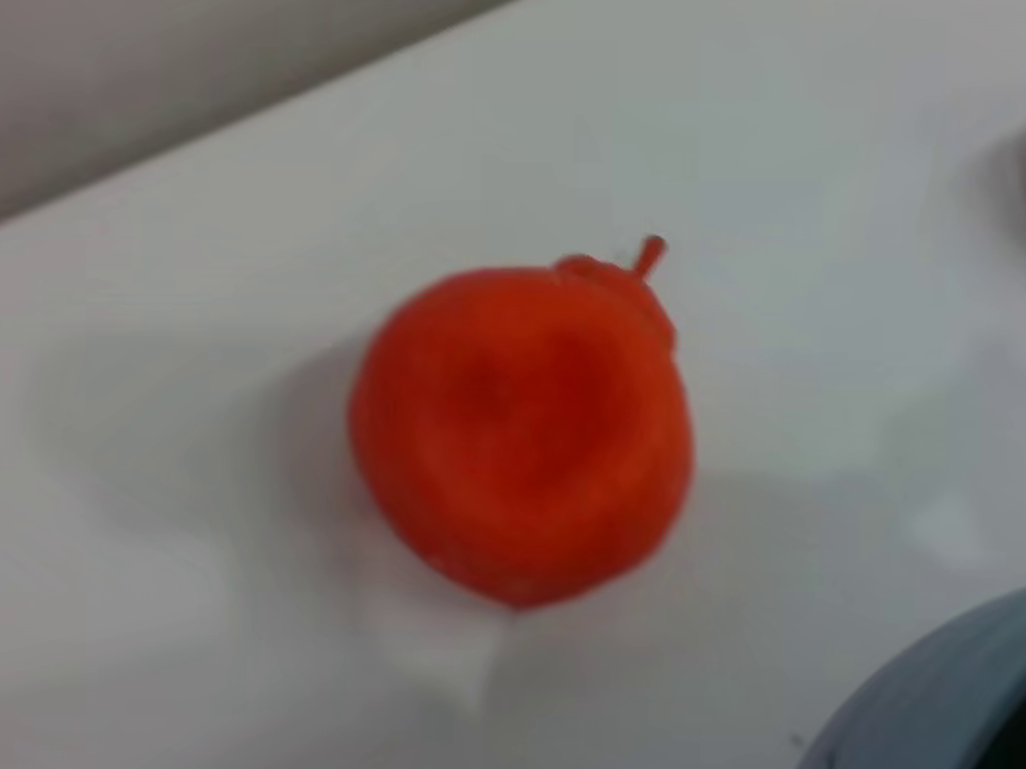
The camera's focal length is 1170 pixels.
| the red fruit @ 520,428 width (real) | 7.6 cm. |
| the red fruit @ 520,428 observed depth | 26.4 cm. |
